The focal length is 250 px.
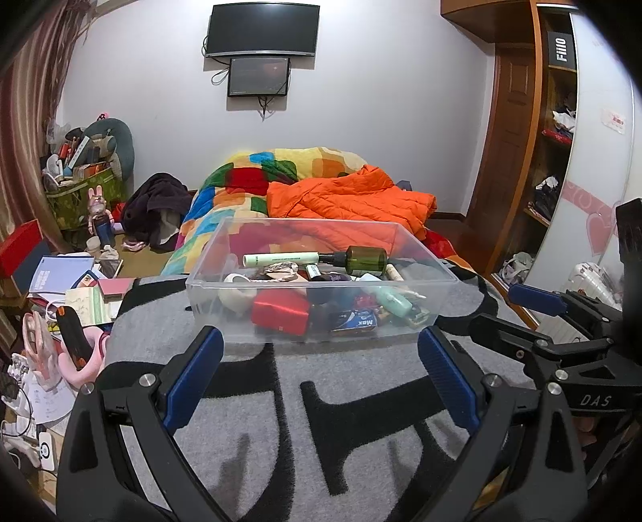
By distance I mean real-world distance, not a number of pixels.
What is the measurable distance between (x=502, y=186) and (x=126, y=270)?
2.65 meters

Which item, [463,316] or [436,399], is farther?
[463,316]

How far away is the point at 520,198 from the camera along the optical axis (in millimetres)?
1060

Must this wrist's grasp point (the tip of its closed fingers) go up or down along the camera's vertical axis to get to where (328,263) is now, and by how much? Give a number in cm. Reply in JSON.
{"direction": "up", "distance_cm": 3.0}

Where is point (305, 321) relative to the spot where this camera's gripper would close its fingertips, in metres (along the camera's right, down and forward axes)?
(-0.014, 0.021, 0.089)

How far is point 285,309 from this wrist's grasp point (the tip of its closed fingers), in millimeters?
84

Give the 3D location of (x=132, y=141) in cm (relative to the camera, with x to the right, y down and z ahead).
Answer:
(-136.0, -85.3, 123.3)

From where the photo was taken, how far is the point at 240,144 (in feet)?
5.08

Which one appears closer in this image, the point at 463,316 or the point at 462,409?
the point at 462,409

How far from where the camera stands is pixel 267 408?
16.7 centimetres

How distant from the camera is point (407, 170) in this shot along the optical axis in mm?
1959

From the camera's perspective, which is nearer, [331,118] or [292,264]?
[292,264]

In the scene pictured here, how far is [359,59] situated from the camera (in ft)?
4.41

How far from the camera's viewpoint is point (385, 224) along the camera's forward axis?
13.99 inches

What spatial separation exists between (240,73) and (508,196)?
230.3cm

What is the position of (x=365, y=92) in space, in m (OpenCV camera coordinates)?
(0.330, -1.240, 1.508)

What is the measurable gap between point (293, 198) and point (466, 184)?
7.447 ft

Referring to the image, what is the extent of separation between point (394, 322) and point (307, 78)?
5.745 feet

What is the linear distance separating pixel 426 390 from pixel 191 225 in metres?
0.78

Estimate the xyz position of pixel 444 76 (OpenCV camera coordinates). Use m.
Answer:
(1.066, -1.579, 1.488)

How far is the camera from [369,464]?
127mm

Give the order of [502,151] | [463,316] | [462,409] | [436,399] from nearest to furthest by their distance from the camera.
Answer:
[462,409], [436,399], [463,316], [502,151]

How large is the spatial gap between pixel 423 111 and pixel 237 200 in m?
1.78

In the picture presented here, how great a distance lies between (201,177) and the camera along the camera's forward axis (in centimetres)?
159.3

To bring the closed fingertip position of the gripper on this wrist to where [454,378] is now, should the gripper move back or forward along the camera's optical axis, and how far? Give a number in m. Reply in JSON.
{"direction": "back", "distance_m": 0.060}

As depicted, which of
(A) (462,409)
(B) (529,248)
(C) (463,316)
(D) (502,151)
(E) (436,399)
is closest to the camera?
(A) (462,409)

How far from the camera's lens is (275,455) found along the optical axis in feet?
0.43
